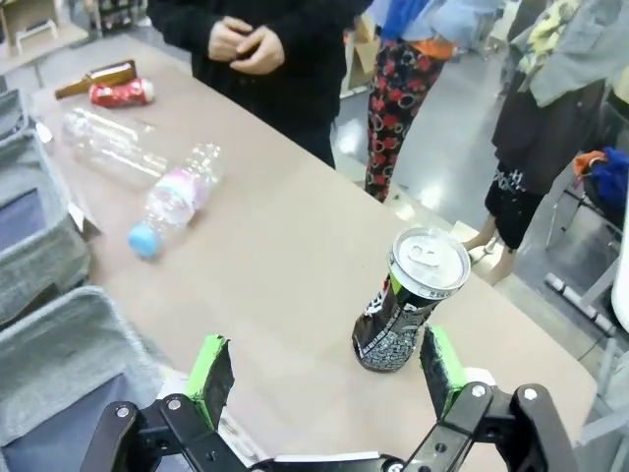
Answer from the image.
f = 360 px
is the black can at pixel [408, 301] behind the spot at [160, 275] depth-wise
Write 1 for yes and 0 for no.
0

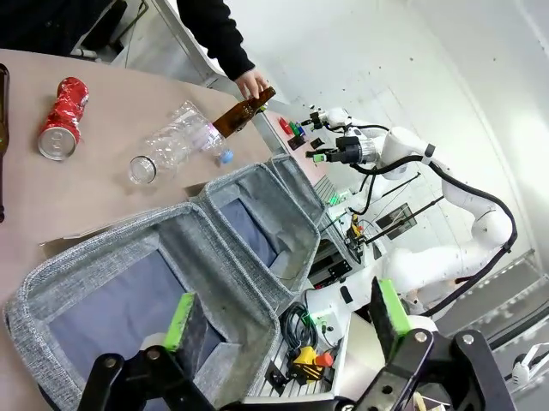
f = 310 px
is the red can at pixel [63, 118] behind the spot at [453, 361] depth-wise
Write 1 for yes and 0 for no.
1

